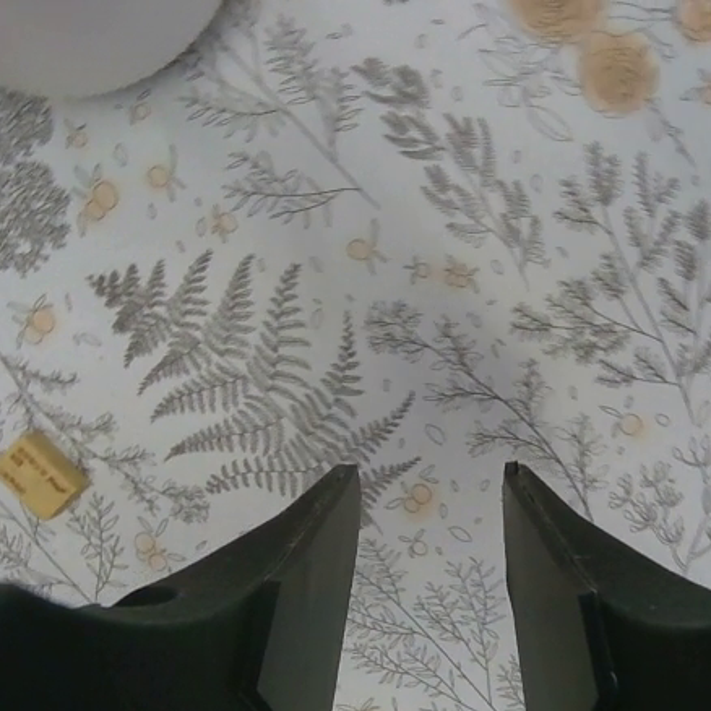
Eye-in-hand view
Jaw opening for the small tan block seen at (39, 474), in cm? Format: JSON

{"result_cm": 3.4}

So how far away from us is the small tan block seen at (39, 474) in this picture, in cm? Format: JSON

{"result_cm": 26.5}

